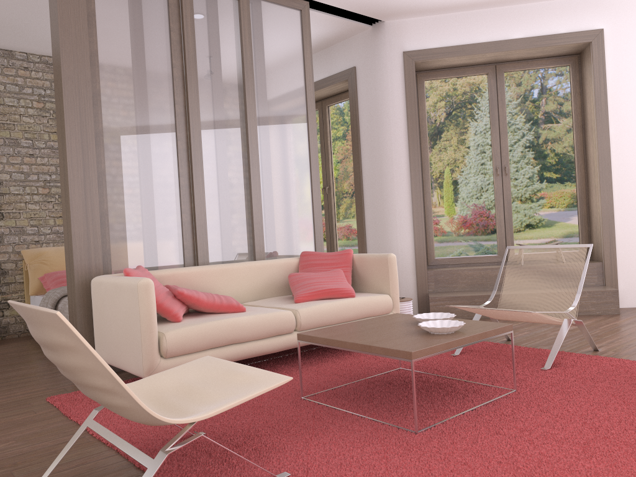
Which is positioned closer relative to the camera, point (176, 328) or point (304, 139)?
point (176, 328)

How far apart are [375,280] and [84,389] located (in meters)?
2.98

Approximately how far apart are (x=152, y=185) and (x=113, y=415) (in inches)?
77.1

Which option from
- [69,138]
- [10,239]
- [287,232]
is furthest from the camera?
[10,239]

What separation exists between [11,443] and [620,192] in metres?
5.69

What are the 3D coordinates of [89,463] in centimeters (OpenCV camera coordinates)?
(-101, 99, 243)

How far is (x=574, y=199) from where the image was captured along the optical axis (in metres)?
6.10

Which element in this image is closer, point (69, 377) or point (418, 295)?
point (69, 377)

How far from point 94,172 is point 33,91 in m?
3.15

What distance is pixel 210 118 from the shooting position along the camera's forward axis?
185 inches

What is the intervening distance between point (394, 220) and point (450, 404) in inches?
133

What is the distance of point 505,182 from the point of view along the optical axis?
620 cm

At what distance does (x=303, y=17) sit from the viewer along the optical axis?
5.32 meters

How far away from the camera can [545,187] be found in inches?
242

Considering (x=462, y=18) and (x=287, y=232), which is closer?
(x=287, y=232)

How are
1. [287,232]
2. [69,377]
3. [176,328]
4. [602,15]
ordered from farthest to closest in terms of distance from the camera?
[602,15]
[287,232]
[176,328]
[69,377]

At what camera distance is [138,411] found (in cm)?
183

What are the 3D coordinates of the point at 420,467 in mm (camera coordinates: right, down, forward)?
(398, 891, 2143)

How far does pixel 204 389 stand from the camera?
7.59ft

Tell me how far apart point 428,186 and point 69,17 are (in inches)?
158

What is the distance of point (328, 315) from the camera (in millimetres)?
4003

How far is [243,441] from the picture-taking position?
2512 mm

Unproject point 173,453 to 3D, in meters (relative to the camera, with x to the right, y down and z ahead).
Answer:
(-0.64, 0.95, 2.44)
